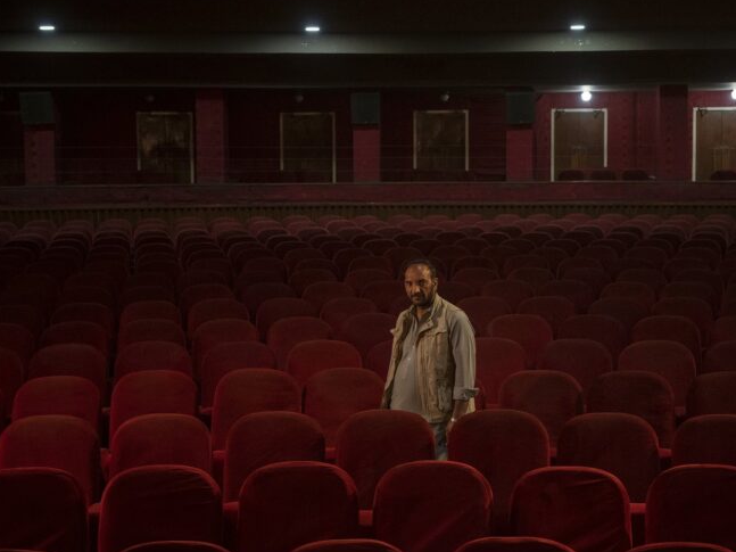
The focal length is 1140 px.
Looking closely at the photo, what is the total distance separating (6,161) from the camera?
2639cm

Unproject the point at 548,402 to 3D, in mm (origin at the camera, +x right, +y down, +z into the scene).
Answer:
(1190, 830, 7460)

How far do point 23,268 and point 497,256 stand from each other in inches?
220

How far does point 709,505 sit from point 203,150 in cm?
2086

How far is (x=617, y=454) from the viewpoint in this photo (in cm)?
629

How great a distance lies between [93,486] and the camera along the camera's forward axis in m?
6.55

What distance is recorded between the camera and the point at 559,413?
7432 mm

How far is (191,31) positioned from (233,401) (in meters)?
14.7

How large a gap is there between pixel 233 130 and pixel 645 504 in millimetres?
22553

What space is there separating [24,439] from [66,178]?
20.8 meters

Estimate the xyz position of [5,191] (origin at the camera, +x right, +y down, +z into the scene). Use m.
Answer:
(-6.84, -1.60, 21.84)

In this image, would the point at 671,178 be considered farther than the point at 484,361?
Yes

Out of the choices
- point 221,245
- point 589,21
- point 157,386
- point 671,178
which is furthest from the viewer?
point 671,178

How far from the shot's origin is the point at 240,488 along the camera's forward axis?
238 inches

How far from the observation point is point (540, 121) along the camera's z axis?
2686cm

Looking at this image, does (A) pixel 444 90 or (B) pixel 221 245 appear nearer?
(B) pixel 221 245

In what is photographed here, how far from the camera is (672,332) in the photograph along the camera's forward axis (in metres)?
9.46

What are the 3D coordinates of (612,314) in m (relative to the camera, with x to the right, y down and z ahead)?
(2.23, 0.35, 10.30)

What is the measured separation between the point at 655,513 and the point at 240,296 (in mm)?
7166

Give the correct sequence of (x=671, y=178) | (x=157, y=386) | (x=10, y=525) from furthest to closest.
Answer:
(x=671, y=178) → (x=157, y=386) → (x=10, y=525)

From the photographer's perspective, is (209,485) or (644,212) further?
(644,212)

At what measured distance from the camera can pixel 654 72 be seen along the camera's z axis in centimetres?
2332

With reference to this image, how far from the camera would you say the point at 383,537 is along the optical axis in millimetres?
5380
